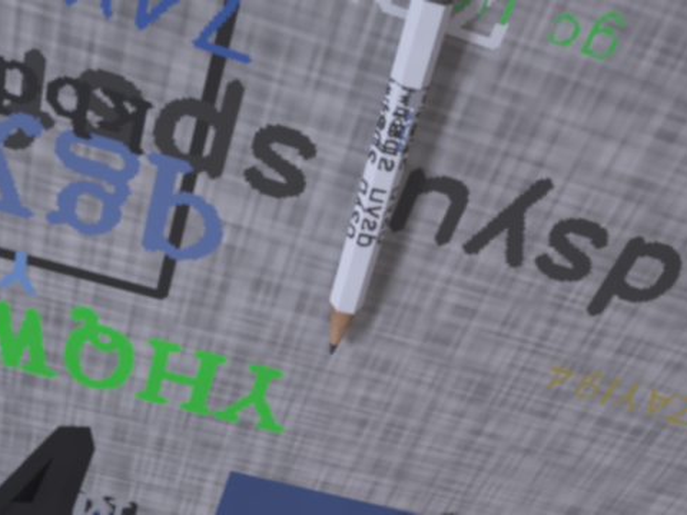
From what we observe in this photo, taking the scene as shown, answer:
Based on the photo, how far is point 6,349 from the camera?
230 millimetres

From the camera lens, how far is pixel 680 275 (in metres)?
0.21

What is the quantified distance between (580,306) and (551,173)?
0.142ft

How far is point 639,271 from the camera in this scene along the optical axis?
0.681ft

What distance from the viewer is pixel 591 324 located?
8.59 inches

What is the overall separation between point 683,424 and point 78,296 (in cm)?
18.3

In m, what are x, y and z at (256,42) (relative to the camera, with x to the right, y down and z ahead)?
(-0.019, -0.048, 0.177)

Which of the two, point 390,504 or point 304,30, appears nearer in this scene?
point 304,30

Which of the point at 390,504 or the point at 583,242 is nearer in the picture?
the point at 583,242

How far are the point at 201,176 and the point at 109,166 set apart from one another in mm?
22

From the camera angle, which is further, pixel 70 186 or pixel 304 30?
pixel 70 186

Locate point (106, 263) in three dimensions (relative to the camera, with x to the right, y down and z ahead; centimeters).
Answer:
(-6.3, 0.2, 21.2)

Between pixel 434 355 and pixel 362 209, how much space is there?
0.06m

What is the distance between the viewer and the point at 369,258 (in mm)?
198

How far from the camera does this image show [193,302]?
8.60 inches

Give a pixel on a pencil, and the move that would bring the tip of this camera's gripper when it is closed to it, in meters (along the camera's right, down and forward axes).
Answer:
(387,158), offset (0.000, -0.051, 0.067)

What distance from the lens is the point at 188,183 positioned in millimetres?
197

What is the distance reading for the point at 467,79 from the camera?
0.590 ft
